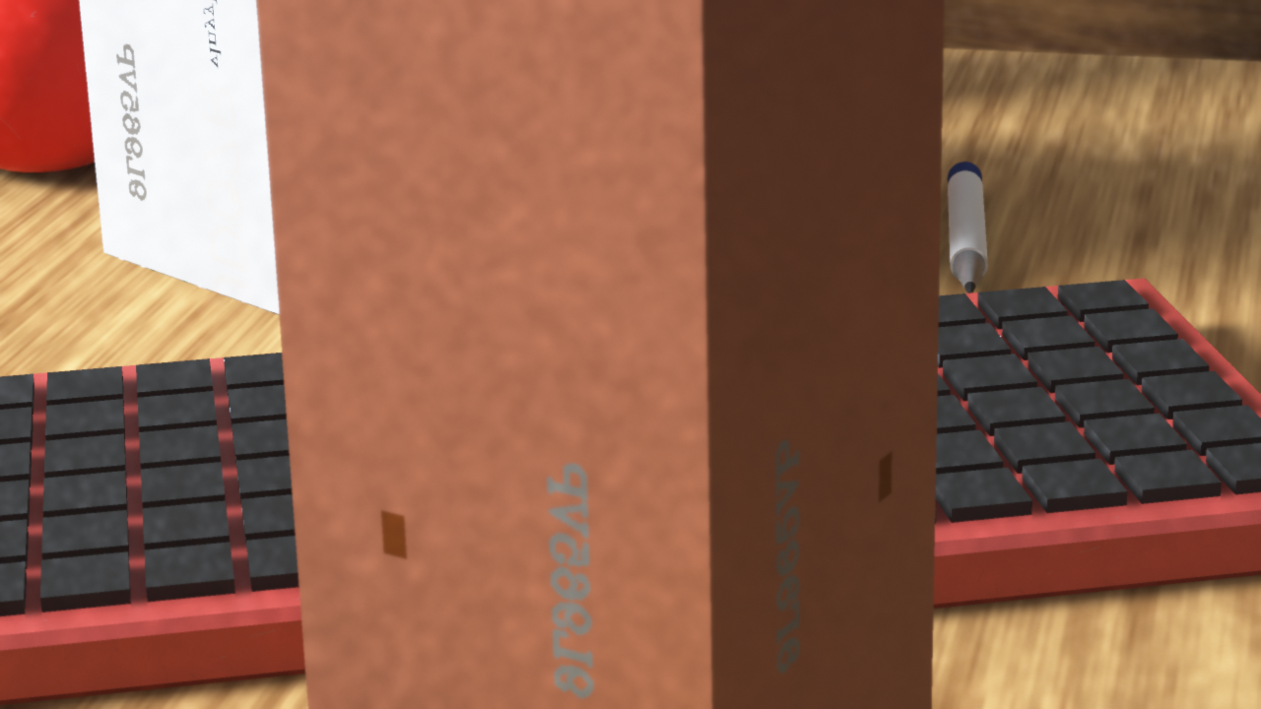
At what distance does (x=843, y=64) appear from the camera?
14.92 inches

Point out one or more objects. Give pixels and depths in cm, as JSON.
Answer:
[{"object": "pen", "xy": [966, 225], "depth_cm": 72.1}]

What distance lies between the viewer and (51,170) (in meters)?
0.800

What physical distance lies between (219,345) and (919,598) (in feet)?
0.949

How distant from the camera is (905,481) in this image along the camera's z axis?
1.379 feet

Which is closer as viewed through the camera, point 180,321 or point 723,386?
point 723,386

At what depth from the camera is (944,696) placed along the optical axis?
0.514 meters

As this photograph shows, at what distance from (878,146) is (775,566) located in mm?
59

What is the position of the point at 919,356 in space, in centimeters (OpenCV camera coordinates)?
(4.2, 0.0, 41.7)

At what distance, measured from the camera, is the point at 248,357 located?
62.8 centimetres

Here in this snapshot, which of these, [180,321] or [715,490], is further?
[180,321]

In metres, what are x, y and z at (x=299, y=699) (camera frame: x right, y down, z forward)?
(-0.060, 0.062, 0.518)

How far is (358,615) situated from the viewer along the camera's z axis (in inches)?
16.09

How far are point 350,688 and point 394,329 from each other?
0.194 feet

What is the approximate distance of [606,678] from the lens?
38.8 cm

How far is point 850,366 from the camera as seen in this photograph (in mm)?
397

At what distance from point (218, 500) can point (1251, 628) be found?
19.9 centimetres

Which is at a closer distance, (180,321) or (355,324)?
(355,324)
